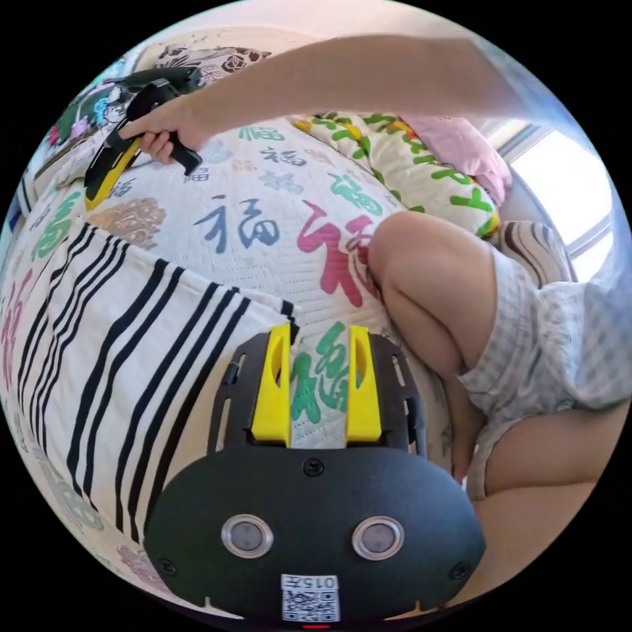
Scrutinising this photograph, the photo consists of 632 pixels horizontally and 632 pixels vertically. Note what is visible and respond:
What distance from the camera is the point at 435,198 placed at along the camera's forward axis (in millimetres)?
491

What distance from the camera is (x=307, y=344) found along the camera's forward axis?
0.675 ft

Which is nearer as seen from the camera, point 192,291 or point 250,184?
point 192,291

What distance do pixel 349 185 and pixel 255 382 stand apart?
518mm

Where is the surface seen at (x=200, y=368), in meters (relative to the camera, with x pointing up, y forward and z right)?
(-0.043, 0.150, -0.111)

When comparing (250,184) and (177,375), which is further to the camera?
(250,184)

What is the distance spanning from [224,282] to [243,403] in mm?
163

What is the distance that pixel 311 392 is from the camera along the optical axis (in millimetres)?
189

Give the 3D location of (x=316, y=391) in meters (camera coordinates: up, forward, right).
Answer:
(-0.074, 0.191, -0.002)

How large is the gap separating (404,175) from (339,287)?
2.083ft

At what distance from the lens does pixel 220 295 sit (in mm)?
179

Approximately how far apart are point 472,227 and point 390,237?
49.8 cm

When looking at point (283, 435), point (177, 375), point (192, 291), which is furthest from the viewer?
point (192, 291)

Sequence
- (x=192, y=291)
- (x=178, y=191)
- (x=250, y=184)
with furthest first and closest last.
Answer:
(x=250, y=184)
(x=178, y=191)
(x=192, y=291)

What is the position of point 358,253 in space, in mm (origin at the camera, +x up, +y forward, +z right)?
(122, 307, 71)

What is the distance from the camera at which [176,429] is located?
122 millimetres

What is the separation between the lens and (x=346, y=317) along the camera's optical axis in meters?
0.243

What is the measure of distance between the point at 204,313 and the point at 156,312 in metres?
0.053

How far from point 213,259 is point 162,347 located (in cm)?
11.7

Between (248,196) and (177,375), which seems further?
(248,196)

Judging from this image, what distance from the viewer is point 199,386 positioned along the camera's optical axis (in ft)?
0.476

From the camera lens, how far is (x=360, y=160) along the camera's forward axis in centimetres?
53.6

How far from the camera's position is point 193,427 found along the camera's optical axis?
0.129 metres
